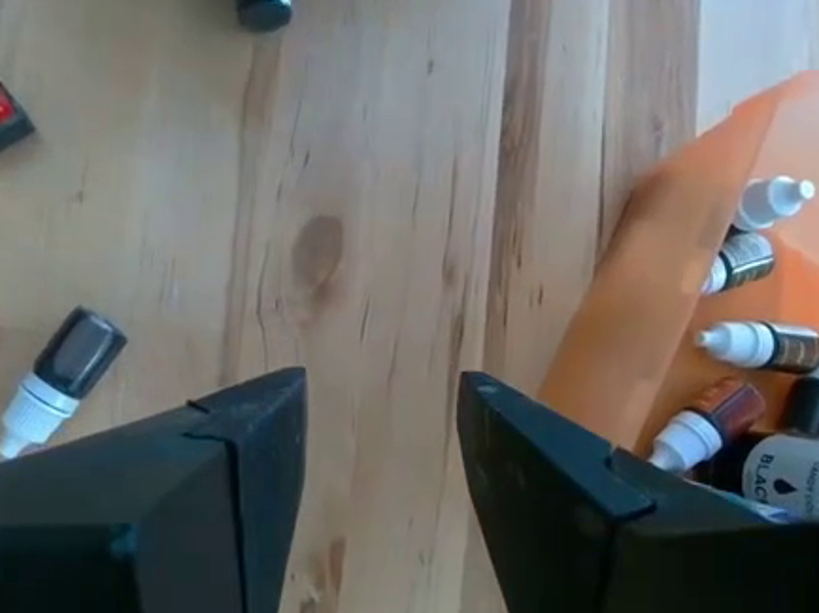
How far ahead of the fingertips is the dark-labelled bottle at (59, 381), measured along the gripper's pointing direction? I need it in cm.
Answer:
6.3 cm or so.
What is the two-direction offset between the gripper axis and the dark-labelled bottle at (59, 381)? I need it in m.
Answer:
Move 0.092 m to the left and 0.033 m down.
